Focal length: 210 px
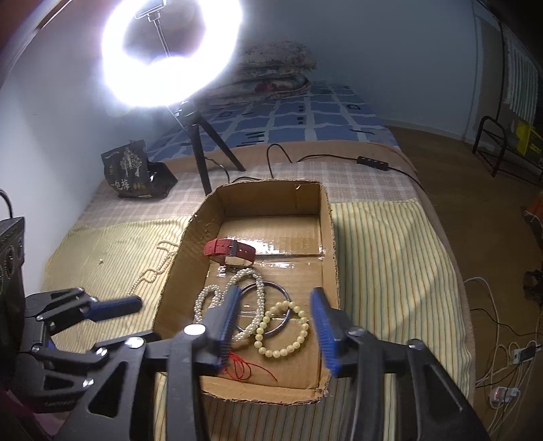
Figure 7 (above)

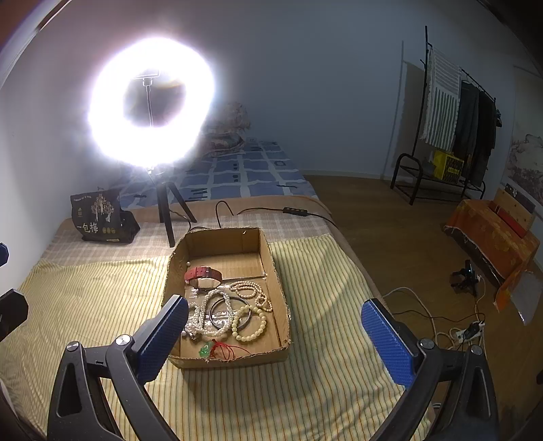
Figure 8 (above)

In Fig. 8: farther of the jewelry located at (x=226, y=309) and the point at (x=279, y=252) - the point at (x=279, y=252)
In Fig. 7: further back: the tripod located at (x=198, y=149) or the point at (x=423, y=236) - the tripod located at (x=198, y=149)
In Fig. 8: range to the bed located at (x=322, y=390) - 22.3 centimetres
